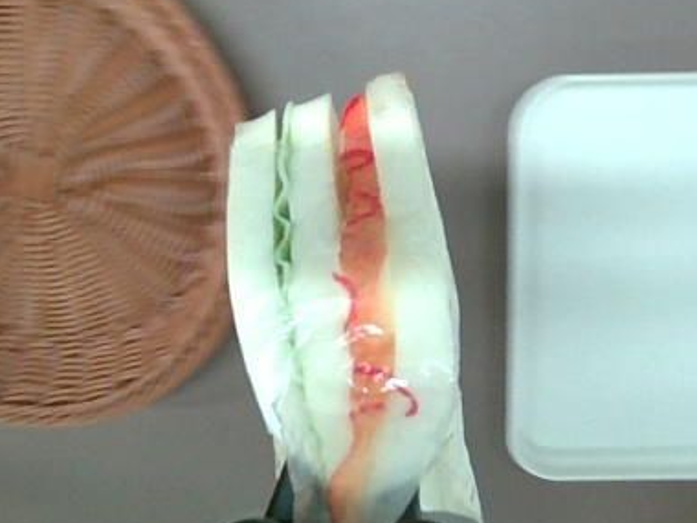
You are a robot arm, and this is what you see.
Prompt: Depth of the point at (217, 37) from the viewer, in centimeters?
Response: I'd estimate 42.5 cm.

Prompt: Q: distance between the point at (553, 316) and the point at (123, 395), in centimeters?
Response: Close to 26.8 cm.

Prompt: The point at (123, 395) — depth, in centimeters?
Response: Close to 43.8 cm.

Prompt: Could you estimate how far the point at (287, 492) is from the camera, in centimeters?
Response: Somewhere near 13.4 cm.

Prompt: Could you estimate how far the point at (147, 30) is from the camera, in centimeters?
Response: 40.2 cm or so.

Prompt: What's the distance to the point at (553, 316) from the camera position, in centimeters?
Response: About 44.8 cm from the camera.

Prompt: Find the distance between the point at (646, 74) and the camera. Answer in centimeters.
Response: Roughly 40.0 cm from the viewpoint.

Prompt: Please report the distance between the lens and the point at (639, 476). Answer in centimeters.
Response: That's 47.2 cm.

